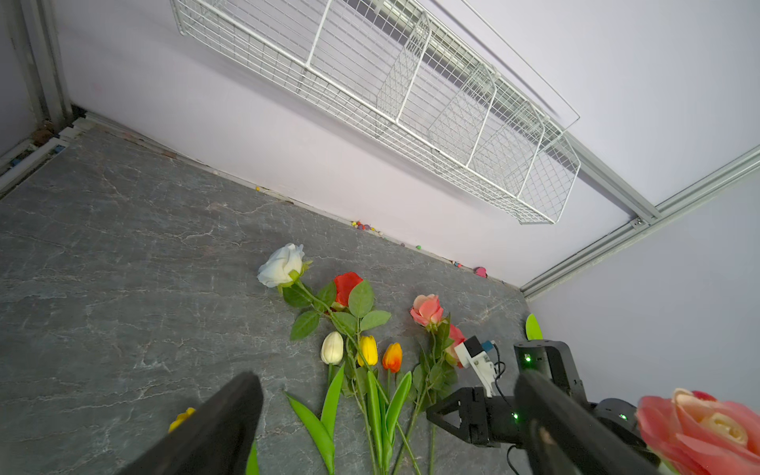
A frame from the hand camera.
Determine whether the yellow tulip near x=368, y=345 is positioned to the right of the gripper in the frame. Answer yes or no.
No
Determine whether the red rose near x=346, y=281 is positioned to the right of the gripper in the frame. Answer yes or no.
No
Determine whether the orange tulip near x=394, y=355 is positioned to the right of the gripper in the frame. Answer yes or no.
Yes
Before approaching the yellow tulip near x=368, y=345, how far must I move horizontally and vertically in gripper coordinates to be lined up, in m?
Left: 0.025 metres; down: 0.269 metres
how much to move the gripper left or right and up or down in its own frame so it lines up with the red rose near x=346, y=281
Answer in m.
Left: 0.064 metres; down: 0.194 metres
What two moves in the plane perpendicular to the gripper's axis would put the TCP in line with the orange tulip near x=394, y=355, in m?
Right: 0.020 metres; down: 0.297 metres
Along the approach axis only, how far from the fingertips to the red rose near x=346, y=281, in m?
~0.324 metres
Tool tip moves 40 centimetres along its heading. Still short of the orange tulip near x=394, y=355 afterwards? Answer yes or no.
No
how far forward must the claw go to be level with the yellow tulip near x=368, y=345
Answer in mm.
~258 millimetres
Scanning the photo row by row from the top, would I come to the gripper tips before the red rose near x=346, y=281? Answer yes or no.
No
